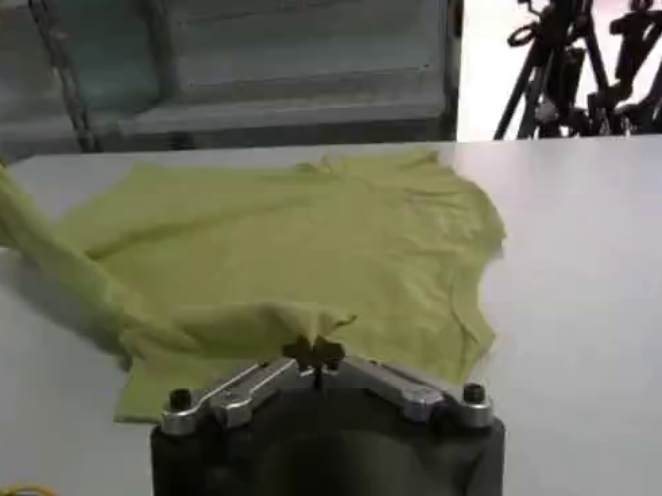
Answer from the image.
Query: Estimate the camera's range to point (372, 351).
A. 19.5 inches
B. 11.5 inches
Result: B.
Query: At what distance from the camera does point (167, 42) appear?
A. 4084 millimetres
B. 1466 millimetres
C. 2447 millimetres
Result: B.
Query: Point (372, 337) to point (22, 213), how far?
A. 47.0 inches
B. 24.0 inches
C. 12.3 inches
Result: C.
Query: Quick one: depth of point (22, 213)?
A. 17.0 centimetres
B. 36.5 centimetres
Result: B.
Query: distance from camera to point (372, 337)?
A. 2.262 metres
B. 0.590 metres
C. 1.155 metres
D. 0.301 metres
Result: D.
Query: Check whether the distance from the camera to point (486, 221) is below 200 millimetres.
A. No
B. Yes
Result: A.
